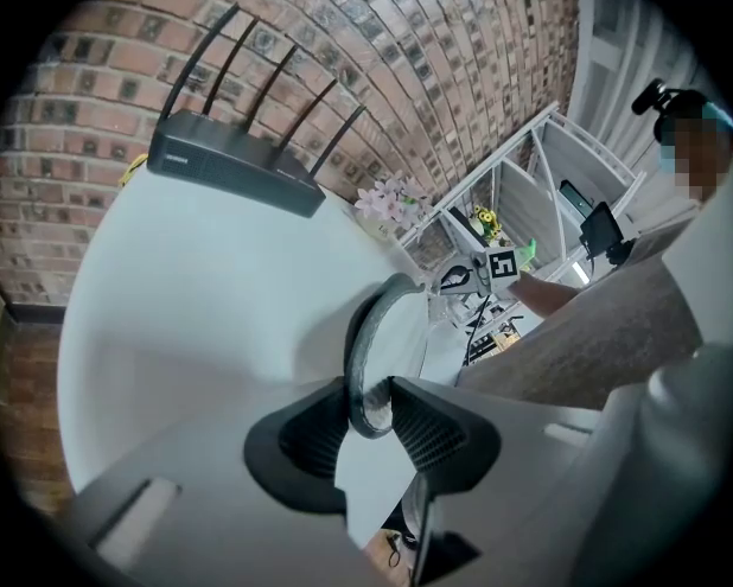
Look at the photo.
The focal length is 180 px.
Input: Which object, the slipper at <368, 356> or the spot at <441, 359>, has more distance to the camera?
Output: the spot at <441, 359>
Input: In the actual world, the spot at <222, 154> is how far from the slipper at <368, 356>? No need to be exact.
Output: 245 millimetres
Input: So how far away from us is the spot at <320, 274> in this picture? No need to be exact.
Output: 216 millimetres
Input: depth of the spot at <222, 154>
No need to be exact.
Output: 130 millimetres
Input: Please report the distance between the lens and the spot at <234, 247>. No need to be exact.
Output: 141 millimetres
